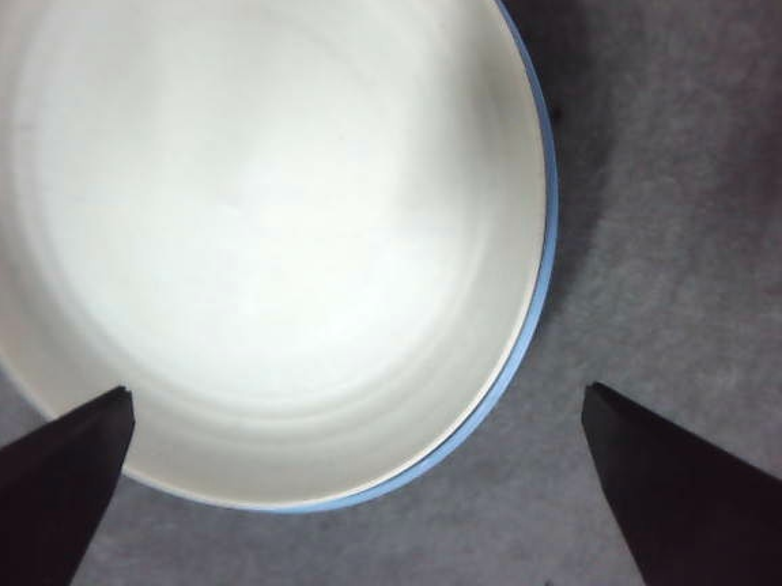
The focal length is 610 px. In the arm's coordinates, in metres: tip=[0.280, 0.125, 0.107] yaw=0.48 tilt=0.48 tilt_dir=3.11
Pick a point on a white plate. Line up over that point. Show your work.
White plate: at (235, 167)
Going straight down, the gripper lands at: (456, 325)
Offset right in the picture: about -0.079 m
Offset up in the picture: about 0.047 m
Picture right, in the arm's axes = (cos(yaw), sin(yaw)) = (cos(0.48), sin(0.48)) = (0.887, 0.462)
Picture up, in the arm's axes = (-sin(yaw), cos(yaw)) = (-0.462, 0.887)
Move = offset right * picture right + offset up * picture up = -0.079 * (0.887, 0.462) + 0.047 * (-0.462, 0.887) = (-0.092, 0.005) m
Target = tip + move = (0.280, 0.125) + (-0.092, 0.005) = (0.188, 0.130) m
Length of the move = sqrt((-0.092)^2 + 0.005^2) = 0.092 m
Lined up to begin with (within 0.02 m)? 0.092 >= 0.02, so no
